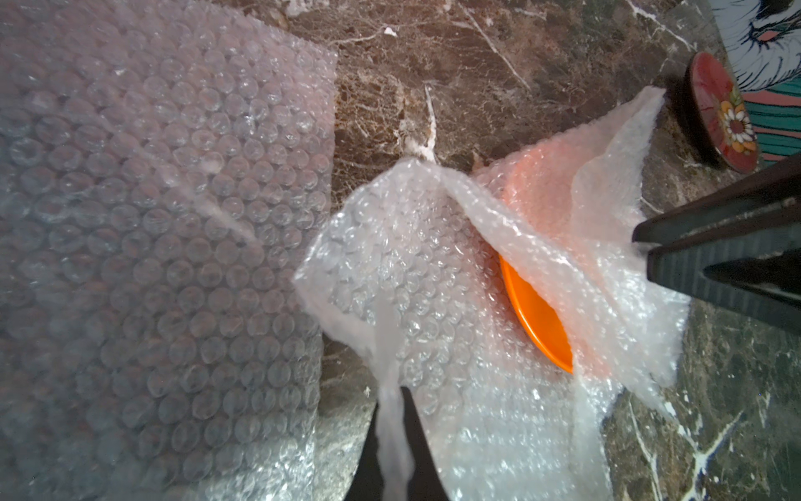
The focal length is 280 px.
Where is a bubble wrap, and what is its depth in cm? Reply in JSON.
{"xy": [532, 456], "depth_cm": 14.6}
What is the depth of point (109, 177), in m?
0.113
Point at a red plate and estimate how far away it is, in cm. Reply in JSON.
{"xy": [716, 92], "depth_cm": 38.5}
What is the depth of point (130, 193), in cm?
11.5
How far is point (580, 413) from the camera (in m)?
0.160
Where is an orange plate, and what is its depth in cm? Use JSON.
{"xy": [538, 317], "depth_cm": 15.2}
